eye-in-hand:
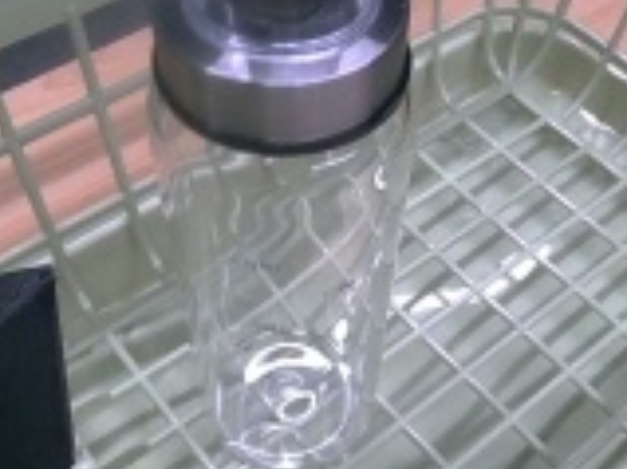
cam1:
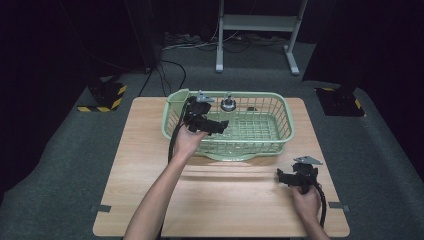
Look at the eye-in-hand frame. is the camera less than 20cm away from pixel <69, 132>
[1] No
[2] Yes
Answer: [1] No
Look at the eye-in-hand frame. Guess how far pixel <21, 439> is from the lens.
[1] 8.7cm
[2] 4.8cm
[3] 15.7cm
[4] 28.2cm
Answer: [1] 8.7cm
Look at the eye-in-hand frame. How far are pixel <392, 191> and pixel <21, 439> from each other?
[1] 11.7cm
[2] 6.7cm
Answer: [1] 11.7cm
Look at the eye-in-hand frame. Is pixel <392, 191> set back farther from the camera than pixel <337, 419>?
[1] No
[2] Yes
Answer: [1] No
